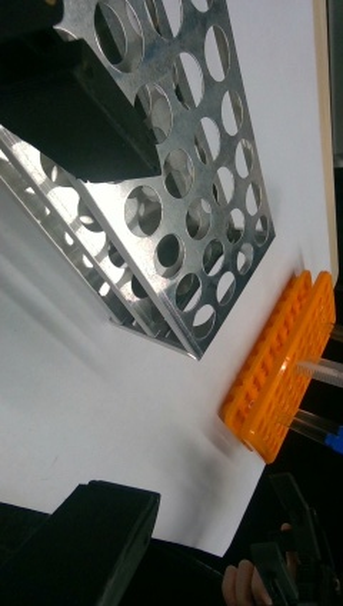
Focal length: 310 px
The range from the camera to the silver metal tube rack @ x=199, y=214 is 5.7 in.
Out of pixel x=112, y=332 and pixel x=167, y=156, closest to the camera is pixel x=167, y=156.
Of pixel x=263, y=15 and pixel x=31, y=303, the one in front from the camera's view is pixel x=31, y=303.
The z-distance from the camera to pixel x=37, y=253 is 6.5 in.
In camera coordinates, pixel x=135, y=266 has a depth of 4.8 in.
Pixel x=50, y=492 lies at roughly 8.1 in from the camera.
